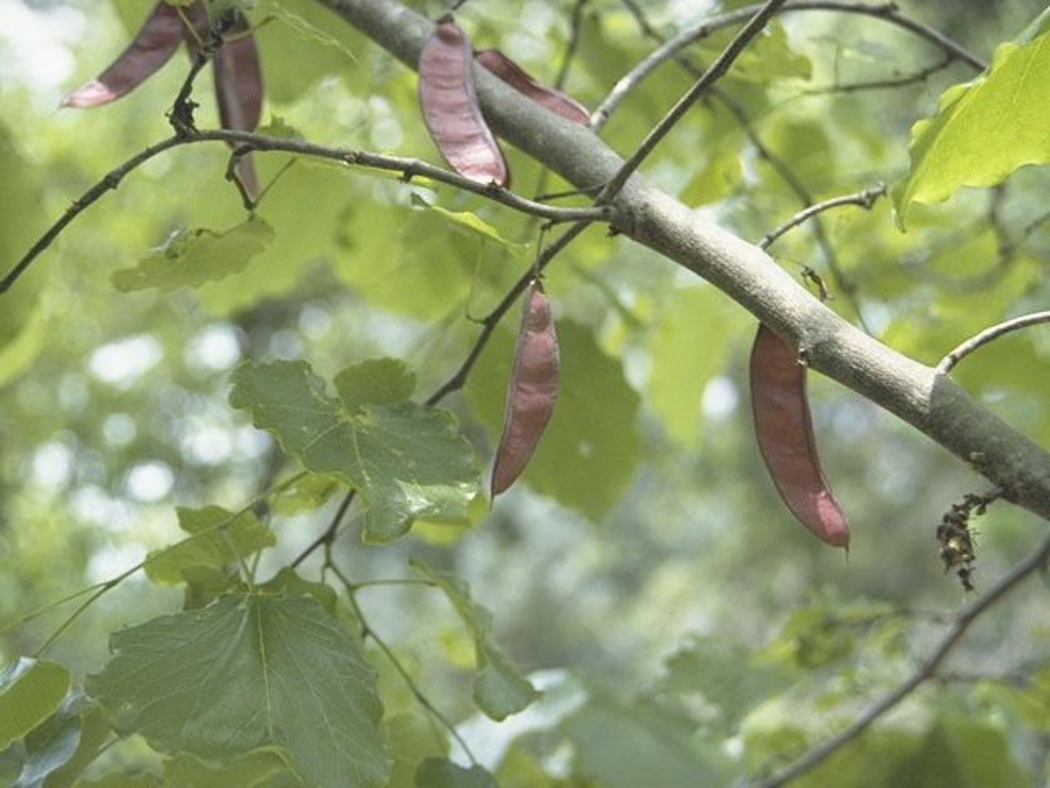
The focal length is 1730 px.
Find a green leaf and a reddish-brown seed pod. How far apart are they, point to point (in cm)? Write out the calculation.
Green leaf: at (365, 447), depth ≈ 57.6 cm
Reddish-brown seed pod: at (791, 439), depth ≈ 57.1 cm
Difference in the image plane ≈ 14.2 cm
Depth difference = 57.6 − 57.1 = 0.5 cm
Total distance = √(difference in the image plane² + depth difference²) = √(14.2² + 0.5²) = 14.2 cm
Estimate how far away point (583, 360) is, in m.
0.777
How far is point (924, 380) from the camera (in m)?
0.492
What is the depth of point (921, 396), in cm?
49.1
